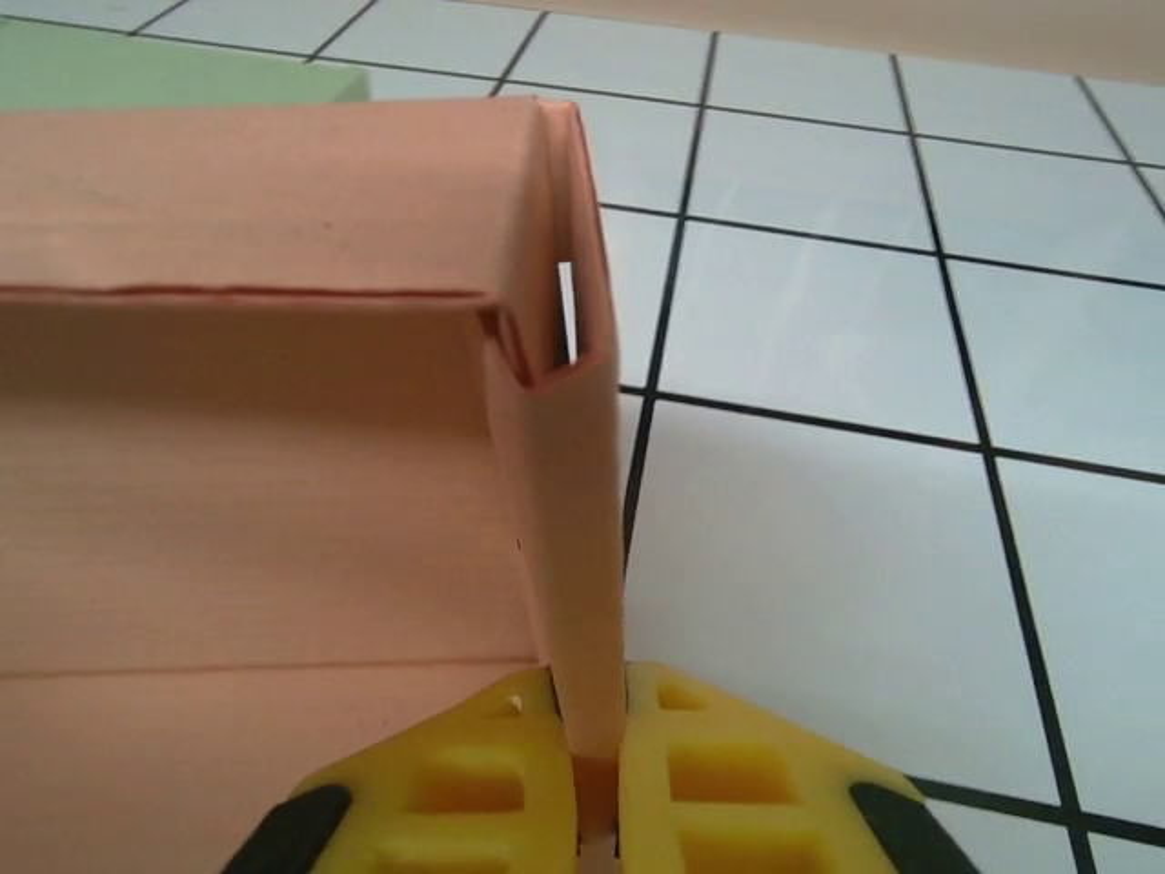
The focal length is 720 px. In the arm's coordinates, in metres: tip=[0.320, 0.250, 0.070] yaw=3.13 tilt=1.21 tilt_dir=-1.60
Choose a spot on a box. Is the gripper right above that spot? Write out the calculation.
Box: at (55, 68)
Going straight down, the gripper lands at: (585, 840)
Gap right in the image ≈ -0.188 m
Gap up in the image ≈ 0.233 m
Image right, in the arm's axes = (cos(yaw), sin(yaw)) = (cos(3.13), sin(3.13)) = (-1.000, 0.012)
Image up, in the arm's axes = (-sin(yaw), cos(yaw)) = (-0.012, -1.000)
Move = gap right × image right + gap up × image up = -0.188 × (-1.000, 0.012) + 0.233 × (-0.012, -1.000) = (0.185, -0.235) m
Goal = tip + move = (0.320, 0.250) + (0.185, -0.235) = (0.505, 0.015) m
Distance to move = √(0.185² + (-0.235)²) = 0.299 m
Lined up (within 0.02 m)? 0.299 ≥ 0.02, so no
